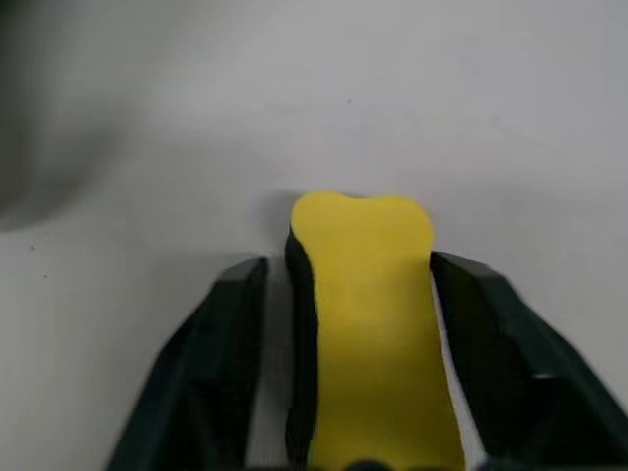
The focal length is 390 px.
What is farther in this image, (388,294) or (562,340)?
(388,294)

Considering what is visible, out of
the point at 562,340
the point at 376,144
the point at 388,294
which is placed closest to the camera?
the point at 562,340

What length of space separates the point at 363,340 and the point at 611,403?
4.5cm

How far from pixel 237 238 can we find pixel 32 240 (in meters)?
0.06

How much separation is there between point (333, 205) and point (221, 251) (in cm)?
3.6

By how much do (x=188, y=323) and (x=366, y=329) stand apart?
4.1 cm

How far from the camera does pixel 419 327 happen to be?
94 millimetres

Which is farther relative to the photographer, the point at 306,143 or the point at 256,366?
the point at 306,143

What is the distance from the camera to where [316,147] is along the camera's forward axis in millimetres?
129

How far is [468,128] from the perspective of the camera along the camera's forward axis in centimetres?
14.4

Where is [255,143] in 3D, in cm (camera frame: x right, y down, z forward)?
(-1.7, -2.9, 12.4)

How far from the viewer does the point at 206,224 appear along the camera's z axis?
115mm

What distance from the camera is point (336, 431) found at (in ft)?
0.26

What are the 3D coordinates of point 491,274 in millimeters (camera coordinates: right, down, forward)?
(39, 9, 82)

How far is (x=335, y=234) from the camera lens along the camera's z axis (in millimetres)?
101

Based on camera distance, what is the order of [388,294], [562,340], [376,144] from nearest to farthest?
[562,340], [388,294], [376,144]

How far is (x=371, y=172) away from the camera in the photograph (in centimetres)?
13.2

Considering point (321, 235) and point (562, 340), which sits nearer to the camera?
point (562, 340)

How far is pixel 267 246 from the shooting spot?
0.12 metres

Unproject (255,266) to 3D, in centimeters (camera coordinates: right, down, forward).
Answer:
(-1.3, 0.8, 9.2)

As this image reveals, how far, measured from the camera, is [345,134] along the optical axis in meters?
0.13

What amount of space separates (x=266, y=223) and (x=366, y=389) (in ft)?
0.19

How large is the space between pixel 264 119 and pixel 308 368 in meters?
0.08
